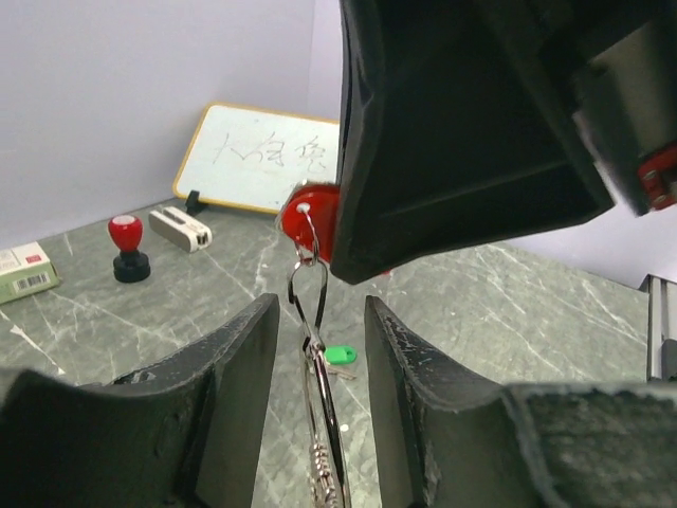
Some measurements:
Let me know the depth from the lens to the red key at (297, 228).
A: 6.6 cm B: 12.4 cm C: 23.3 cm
B
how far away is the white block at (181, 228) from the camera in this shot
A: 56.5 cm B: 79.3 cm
A
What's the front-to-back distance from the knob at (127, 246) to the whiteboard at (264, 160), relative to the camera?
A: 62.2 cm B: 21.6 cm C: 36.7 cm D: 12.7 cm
B
